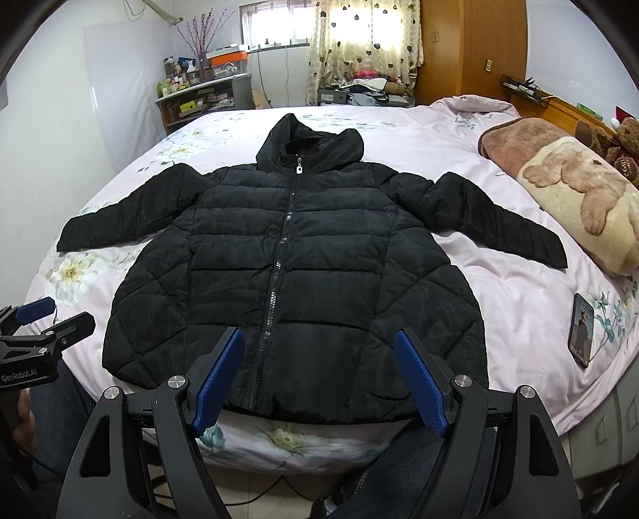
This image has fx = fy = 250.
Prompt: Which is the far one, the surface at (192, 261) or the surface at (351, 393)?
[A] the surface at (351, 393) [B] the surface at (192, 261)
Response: [B]

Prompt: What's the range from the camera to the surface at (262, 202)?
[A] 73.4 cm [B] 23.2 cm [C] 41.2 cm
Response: [C]

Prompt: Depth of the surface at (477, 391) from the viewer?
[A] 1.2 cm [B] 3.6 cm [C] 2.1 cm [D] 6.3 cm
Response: [D]

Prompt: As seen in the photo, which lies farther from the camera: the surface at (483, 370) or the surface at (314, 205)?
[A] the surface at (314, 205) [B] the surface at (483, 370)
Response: [A]

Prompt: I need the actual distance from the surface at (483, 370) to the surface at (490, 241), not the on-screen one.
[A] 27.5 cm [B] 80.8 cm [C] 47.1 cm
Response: [A]

